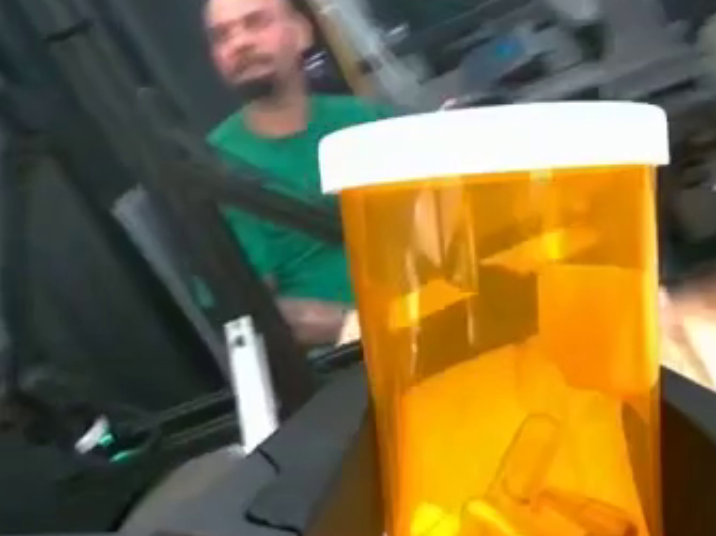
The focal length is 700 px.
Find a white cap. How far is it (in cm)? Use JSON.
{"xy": [569, 135], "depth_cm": 7.3}
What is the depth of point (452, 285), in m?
0.076
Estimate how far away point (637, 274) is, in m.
0.081
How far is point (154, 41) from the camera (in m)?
2.410
